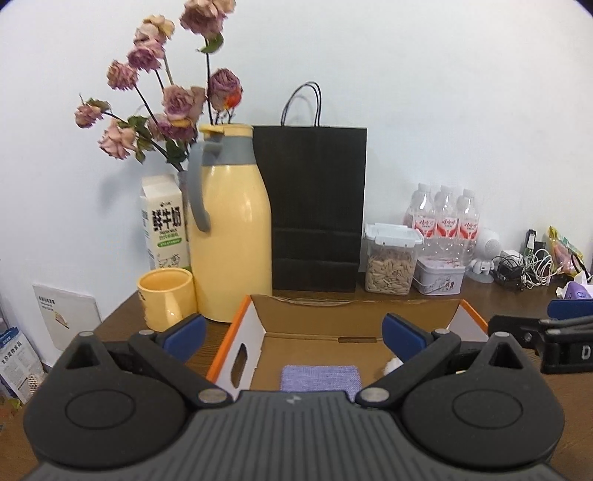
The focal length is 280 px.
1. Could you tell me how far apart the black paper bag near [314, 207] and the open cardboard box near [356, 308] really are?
21.8 cm
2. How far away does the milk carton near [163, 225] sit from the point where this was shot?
47.7 cm
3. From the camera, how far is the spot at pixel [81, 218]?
66.8 cm
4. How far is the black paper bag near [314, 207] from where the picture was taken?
52.1 cm
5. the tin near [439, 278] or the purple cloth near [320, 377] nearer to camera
the purple cloth
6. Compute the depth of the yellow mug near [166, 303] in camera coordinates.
35.6 cm
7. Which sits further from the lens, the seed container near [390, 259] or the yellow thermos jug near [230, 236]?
the seed container
